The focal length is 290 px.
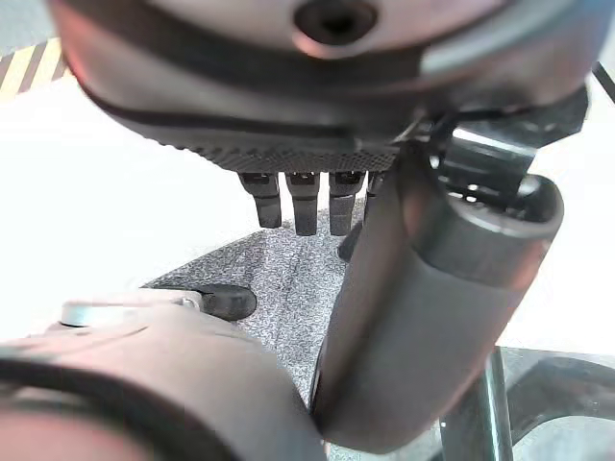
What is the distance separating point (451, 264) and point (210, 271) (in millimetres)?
571

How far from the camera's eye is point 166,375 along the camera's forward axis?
0.087 meters

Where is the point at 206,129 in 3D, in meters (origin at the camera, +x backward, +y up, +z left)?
(-0.062, 0.024, 0.025)

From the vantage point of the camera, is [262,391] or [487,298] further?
[262,391]

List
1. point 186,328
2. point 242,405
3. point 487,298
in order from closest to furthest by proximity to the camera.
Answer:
point 487,298 < point 242,405 < point 186,328

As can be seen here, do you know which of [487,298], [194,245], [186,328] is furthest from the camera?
[194,245]

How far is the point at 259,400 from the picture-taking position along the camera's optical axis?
3.11 inches

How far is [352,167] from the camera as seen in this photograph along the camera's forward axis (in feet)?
0.252

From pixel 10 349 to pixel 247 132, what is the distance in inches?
5.11

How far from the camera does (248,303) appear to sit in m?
0.535

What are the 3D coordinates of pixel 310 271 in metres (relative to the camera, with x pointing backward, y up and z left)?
(-0.571, -0.058, 0.021)

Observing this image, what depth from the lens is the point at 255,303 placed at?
1.808 feet

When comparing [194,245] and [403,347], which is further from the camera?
[194,245]

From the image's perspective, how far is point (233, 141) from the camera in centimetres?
6.7

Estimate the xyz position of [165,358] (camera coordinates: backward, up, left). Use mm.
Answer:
(-95, -38, 51)

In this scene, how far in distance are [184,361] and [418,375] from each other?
0.075 m

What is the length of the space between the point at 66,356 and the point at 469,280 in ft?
0.381

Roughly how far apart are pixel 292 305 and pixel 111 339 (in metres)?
0.460

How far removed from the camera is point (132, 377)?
8.4 cm

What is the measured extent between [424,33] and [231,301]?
19.93 inches

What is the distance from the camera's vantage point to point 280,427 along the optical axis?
0.077m

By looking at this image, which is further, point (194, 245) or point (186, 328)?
point (194, 245)

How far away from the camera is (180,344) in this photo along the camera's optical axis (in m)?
0.110
